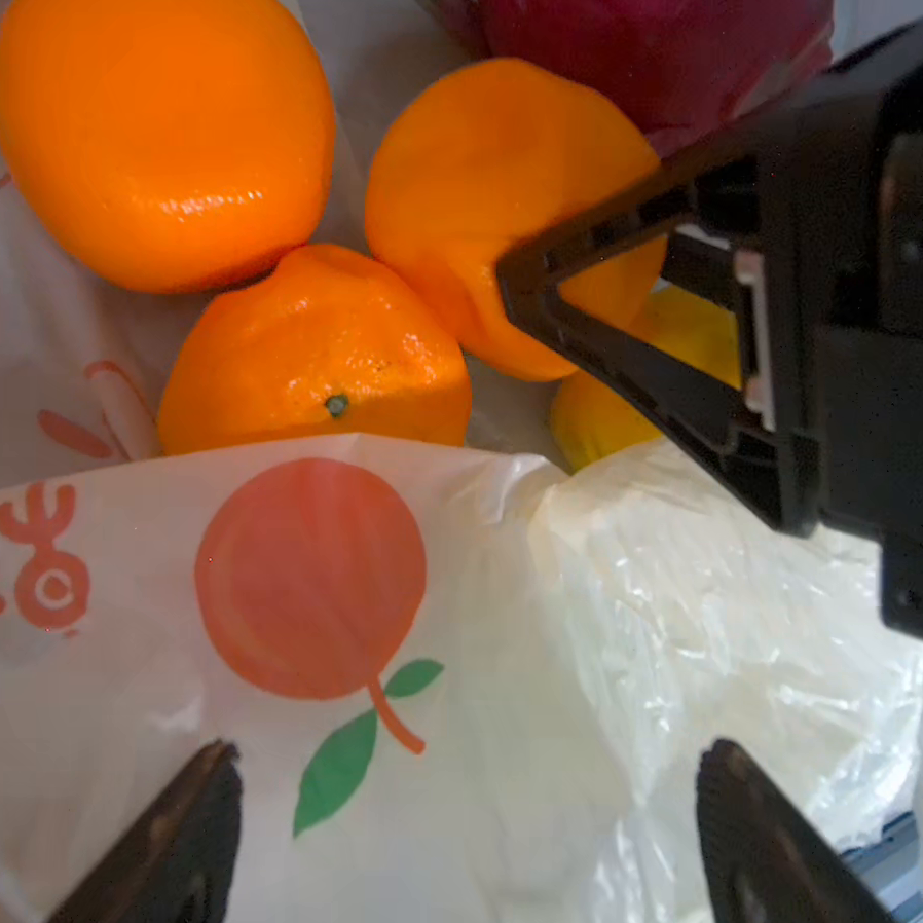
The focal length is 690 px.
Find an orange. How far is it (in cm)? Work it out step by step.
Pixel: (157, 77)
Edges: (18, 184), (307, 39)
Span in the image = √((307 - 18)² + (184 - 39)²) = 323 px
Real span ≈ 6.9 cm
Distance = focal length × real span / span in the image = 690 × 6.9 / 323 = 14.7 cm
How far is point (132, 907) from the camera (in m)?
0.067
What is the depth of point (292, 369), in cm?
15.0
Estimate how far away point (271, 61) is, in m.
0.153
